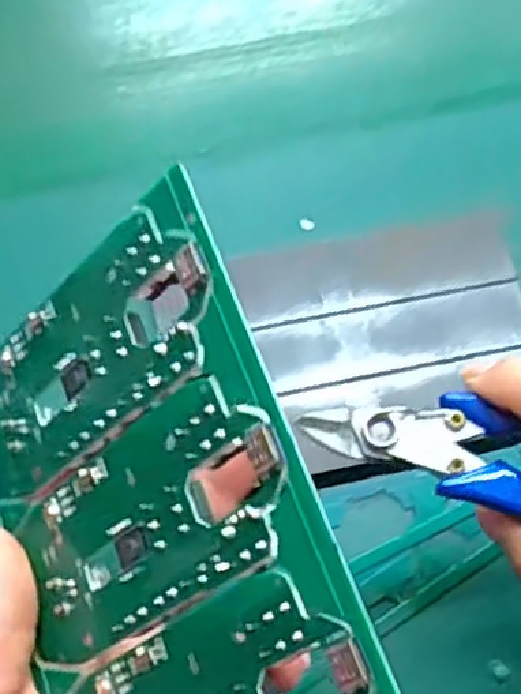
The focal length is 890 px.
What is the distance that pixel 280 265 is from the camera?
375mm

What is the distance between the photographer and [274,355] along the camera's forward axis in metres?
0.353

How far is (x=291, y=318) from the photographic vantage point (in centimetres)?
36.0

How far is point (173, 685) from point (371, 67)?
0.324 metres

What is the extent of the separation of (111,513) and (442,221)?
221 millimetres

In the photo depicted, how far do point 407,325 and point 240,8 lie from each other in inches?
7.84

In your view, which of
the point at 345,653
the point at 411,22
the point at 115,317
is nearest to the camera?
the point at 345,653

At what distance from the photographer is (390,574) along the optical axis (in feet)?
1.057

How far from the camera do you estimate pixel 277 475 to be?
19.1 centimetres

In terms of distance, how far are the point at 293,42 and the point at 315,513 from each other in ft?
1.053

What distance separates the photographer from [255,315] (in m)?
0.359

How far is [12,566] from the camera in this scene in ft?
0.779

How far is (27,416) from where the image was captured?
250 millimetres

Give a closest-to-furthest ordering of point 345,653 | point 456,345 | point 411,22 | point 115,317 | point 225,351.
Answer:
point 345,653 → point 225,351 → point 115,317 → point 456,345 → point 411,22

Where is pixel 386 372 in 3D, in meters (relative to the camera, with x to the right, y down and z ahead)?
(0.050, 0.010, 0.351)

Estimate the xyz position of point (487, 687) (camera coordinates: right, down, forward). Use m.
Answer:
(0.082, 0.124, 0.308)

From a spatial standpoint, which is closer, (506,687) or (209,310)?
(209,310)

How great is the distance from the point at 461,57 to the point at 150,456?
302mm

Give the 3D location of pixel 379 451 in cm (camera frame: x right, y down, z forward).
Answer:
(3.5, 3.0, 25.3)

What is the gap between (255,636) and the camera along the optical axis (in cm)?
18.9

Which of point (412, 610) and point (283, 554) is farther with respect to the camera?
point (412, 610)

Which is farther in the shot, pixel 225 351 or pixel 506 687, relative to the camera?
pixel 506 687

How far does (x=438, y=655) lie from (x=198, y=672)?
5.70 inches
